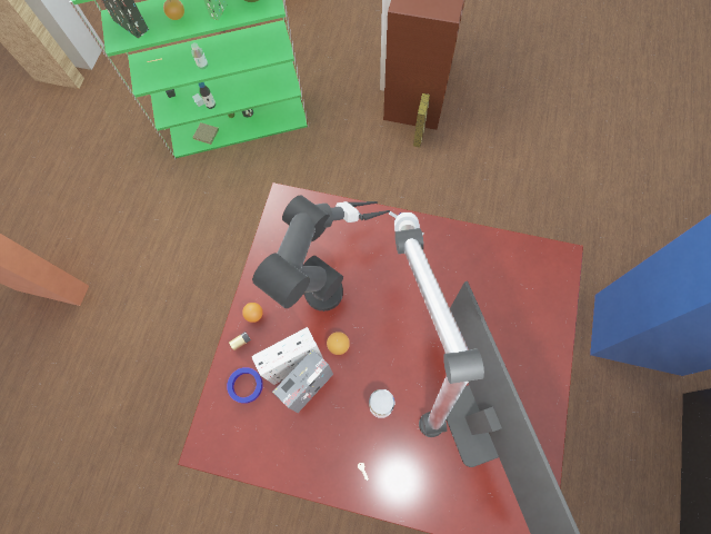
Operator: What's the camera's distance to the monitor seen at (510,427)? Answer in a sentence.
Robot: The monitor seen at (510,427) appears at a camera distance of 1.17 m.
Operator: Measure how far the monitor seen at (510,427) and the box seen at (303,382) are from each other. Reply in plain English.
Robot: Straight-line distance, the monitor seen at (510,427) to the box seen at (303,382): 0.55 m.
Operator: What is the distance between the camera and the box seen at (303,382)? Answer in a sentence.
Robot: From where the picture was taken, the box seen at (303,382) is about 1.38 m away.
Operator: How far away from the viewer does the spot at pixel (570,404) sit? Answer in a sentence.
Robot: In camera coordinates, the spot at pixel (570,404) has a depth of 2.27 m.
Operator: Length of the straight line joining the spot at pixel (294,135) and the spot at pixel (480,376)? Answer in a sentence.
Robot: The segment joining the spot at pixel (294,135) and the spot at pixel (480,376) has a length of 2.20 m.
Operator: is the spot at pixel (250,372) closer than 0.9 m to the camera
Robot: No
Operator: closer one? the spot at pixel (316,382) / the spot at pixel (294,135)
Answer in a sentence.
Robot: Between the spot at pixel (316,382) and the spot at pixel (294,135), the one closer to the camera is the spot at pixel (316,382).
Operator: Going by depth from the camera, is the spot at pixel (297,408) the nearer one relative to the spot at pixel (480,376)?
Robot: No
